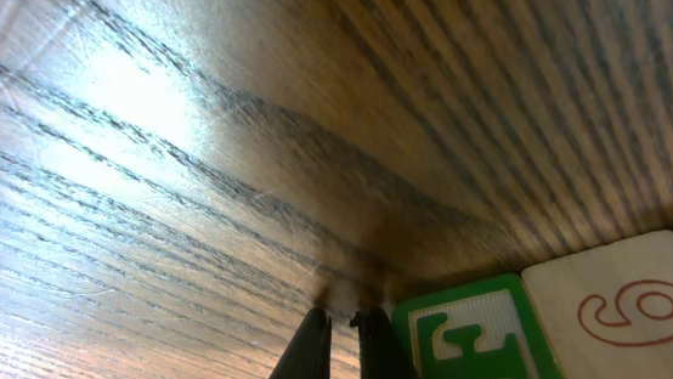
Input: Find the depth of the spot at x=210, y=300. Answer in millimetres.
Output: Approx. 93 mm
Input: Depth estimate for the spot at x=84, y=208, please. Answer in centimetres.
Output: Approx. 7.4 cm
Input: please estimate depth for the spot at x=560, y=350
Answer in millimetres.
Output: Approx. 72 mm
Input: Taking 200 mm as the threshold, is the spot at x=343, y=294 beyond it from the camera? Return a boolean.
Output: False
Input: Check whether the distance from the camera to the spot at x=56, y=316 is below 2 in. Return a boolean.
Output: False
